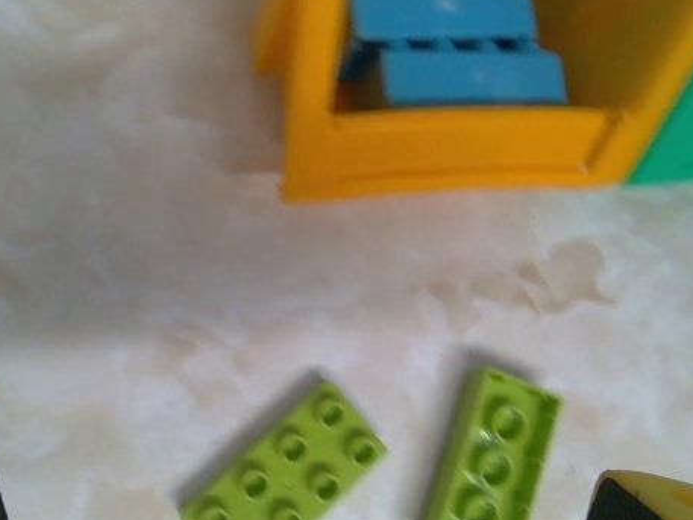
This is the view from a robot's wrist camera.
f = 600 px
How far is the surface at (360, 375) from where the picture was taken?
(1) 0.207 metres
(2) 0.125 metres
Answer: 1
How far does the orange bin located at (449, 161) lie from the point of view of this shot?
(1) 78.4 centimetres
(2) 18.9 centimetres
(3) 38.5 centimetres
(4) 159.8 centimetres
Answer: 2
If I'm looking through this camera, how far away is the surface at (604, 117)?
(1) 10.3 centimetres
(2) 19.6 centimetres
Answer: 2
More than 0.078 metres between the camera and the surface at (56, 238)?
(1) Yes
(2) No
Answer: 1
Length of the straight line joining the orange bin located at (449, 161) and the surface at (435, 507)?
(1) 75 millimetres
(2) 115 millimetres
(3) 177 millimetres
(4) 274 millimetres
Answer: 2
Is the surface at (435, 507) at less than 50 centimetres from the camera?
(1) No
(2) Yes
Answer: 2
